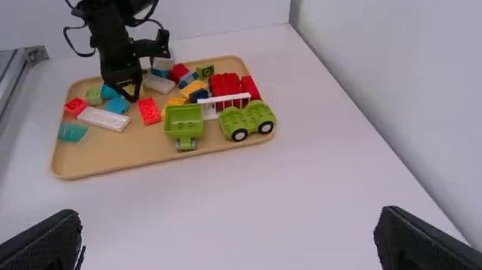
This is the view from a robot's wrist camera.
Prompt: find the forward offset of the green car at (256, 117) from the fingertips along the gripper's axis
Answer in millimeters.
Response: 412

